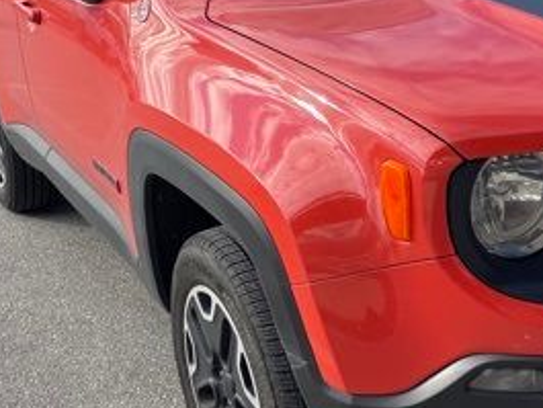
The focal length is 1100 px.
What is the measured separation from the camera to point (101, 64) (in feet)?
10.9

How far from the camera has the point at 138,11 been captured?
10.0 feet

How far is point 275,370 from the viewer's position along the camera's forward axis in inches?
95.3

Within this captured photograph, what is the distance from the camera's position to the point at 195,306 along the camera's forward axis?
2.86m

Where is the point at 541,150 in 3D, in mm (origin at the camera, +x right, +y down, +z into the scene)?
(510, -101, 2036)

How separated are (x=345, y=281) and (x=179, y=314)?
89 centimetres

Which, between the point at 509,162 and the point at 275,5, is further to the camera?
the point at 275,5

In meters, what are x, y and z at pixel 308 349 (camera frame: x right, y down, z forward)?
(0.08, 0.30, 2.27)

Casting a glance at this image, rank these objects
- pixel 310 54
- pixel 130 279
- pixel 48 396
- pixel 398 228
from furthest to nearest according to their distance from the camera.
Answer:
pixel 130 279, pixel 48 396, pixel 310 54, pixel 398 228

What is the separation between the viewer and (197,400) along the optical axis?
2.99 metres

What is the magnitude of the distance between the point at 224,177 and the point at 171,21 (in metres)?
0.58

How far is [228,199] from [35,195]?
3.01 meters

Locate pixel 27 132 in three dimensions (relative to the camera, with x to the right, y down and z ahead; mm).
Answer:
(-955, -283, 4508)

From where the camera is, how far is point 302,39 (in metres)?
2.55

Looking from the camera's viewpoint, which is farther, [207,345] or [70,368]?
[70,368]

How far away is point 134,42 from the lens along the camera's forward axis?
3.05m

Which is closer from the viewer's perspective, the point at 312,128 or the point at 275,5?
the point at 312,128

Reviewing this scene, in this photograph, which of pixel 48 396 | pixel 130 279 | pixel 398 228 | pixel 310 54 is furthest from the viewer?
pixel 130 279

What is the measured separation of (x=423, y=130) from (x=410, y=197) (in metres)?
0.13

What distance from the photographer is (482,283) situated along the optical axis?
6.72 feet

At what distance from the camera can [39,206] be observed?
17.7 feet

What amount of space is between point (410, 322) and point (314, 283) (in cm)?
22

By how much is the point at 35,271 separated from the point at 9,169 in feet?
2.30
